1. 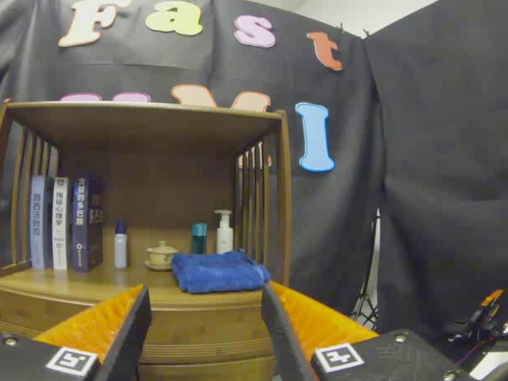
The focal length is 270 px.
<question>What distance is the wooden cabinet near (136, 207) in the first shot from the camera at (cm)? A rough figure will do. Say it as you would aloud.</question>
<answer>Seventy centimetres.</answer>
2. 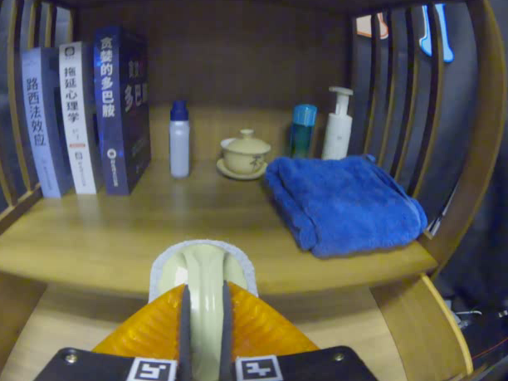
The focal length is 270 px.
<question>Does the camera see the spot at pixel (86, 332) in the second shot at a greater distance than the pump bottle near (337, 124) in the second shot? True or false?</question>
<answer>False.</answer>
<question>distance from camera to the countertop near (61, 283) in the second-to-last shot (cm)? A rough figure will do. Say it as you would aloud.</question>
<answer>Forty centimetres.</answer>
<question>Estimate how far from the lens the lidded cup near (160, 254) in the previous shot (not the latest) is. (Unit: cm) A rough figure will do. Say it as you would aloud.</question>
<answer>Sixty-one centimetres.</answer>
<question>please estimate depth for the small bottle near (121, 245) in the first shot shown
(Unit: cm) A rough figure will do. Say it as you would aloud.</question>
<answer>Sixty centimetres.</answer>
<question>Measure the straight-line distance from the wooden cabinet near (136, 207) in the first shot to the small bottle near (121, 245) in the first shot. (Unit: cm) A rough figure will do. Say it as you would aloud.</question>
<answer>Fifteen centimetres.</answer>
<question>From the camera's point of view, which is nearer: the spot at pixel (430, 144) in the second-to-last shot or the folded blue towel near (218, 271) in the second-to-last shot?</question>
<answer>The folded blue towel near (218, 271) in the second-to-last shot.</answer>
